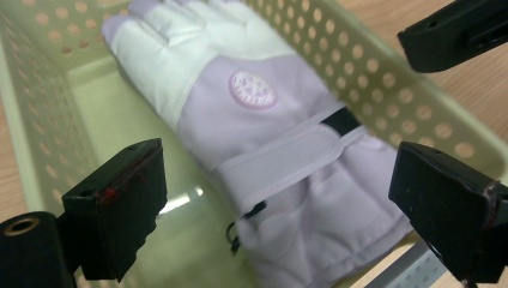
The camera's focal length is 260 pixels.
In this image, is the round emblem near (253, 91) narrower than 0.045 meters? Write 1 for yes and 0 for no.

1

